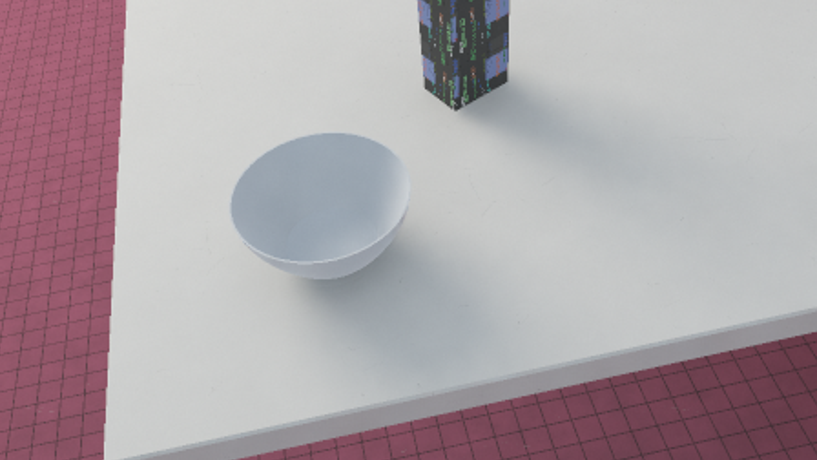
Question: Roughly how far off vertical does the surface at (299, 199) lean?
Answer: 37 degrees.

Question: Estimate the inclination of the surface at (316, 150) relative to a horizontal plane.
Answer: 69 degrees.

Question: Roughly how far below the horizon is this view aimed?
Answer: 47 degrees.

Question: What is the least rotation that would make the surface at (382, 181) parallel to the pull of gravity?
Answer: 30 degrees.

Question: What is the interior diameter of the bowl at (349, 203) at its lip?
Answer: 122 mm.

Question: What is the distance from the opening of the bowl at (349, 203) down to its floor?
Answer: 50 mm.

